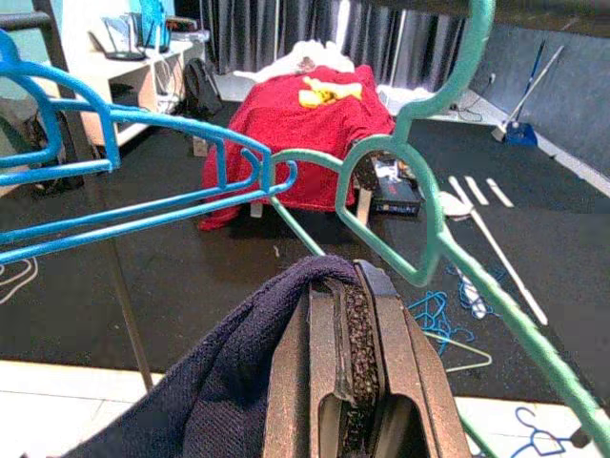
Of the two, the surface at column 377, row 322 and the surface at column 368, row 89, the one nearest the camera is the surface at column 377, row 322.
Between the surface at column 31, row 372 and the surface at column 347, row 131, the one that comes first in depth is the surface at column 31, row 372.
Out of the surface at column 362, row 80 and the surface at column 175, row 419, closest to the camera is the surface at column 175, row 419.
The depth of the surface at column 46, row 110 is 19.6 centimetres.
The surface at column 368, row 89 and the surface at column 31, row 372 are 144.4 centimetres apart.
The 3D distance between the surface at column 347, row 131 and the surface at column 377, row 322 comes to 126.9 centimetres.
